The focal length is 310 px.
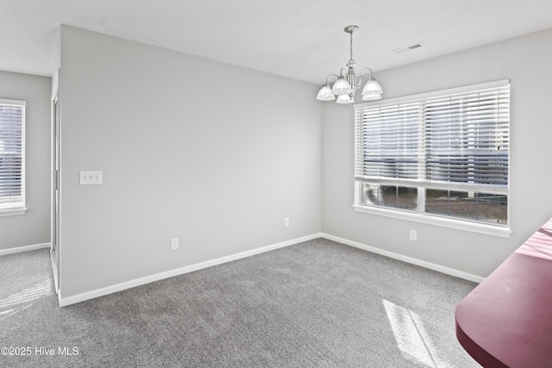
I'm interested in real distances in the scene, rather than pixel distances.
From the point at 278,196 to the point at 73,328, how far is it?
9.26 feet

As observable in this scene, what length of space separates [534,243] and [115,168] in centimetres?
332

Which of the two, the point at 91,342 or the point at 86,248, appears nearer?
the point at 91,342

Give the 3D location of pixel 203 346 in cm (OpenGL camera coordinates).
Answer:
(-53, -117, -224)

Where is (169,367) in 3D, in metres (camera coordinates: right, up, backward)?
(-0.69, -1.19, -2.01)

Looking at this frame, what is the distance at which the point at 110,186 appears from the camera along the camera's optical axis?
3.08 m

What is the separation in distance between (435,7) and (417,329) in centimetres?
255

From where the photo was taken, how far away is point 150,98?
329cm

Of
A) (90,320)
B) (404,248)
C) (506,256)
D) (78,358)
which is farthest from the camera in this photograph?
(404,248)

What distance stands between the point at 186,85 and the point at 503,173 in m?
3.53

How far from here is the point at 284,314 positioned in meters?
2.66

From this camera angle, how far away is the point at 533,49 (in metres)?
2.92

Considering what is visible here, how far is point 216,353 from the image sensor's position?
2.15m

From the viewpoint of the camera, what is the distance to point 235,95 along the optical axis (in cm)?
396

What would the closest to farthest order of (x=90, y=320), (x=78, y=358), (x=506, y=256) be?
(x=78, y=358) < (x=90, y=320) < (x=506, y=256)

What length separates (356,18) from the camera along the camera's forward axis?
2643 mm

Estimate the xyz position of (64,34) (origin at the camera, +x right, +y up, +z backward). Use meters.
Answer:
(-1.89, 1.34, -2.76)

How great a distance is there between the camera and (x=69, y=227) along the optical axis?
9.36 feet

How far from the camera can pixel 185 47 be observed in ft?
11.0

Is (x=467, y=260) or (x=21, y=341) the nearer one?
(x=21, y=341)

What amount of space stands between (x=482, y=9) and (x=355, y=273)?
278cm

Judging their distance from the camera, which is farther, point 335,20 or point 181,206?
point 181,206

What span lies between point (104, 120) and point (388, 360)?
124 inches
